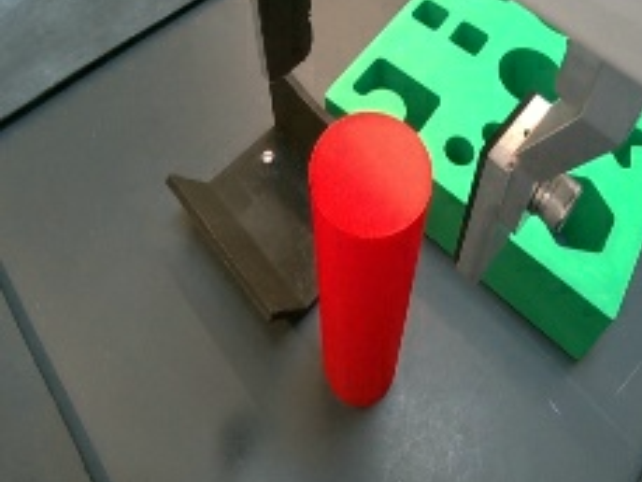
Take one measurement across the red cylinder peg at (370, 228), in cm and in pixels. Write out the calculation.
True span ≈ 15.0 cm
Opposite edges: (370, 113), (370, 404)
Apparent span = 404 - 113 = 291 px
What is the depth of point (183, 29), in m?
0.449
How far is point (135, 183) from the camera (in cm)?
36.1
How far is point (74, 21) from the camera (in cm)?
41.0
